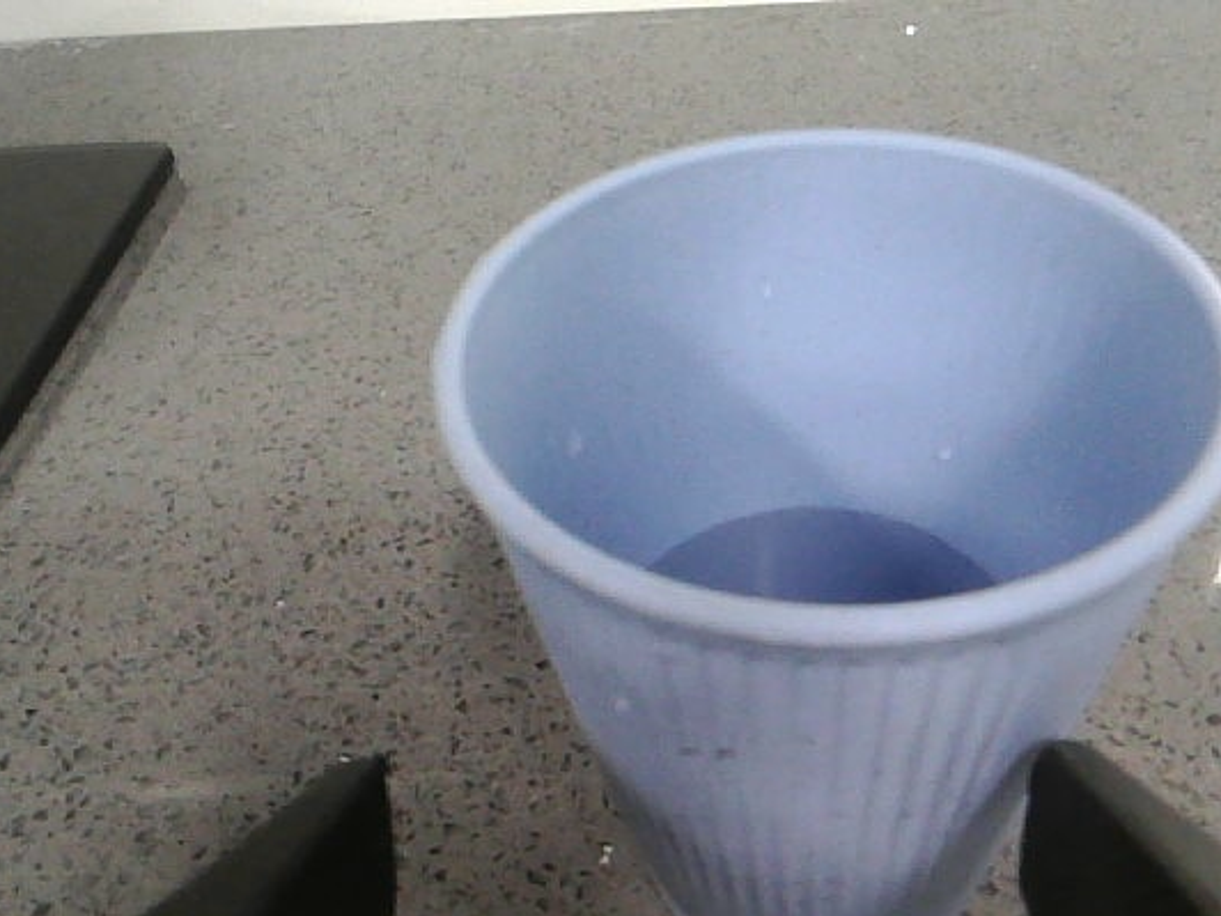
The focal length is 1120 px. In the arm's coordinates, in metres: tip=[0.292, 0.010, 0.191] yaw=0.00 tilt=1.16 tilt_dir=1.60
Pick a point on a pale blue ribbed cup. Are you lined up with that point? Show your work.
Pale blue ribbed cup: pixel (848, 460)
Going straight down, the gripper lands at: (724, 832)
Error right in the image ≈ 0.020 m
Error up in the image ≈ 0.070 m
Image right, in the arm's axes = (cos(yaw), sin(yaw)) = (cos(0.00), sin(0.00)) = (1.000, 0.000)
Image up, in the arm's axes = (-sin(yaw), cos(yaw)) = (0.000, 1.000)
Move = error right × image right + error up × image up = 0.020 × (1.000, 0.000) + 0.070 × (0.000, 1.000) = (0.020, 0.070) m
Goal = tip + move = (0.292, 0.010) + (0.020, 0.070) = (0.312, 0.080) m
Distance to move = √(0.020² + 0.070²) = 0.073 m
Lined up (within 0.02 m)? 0.073 ≥ 0.02, so no
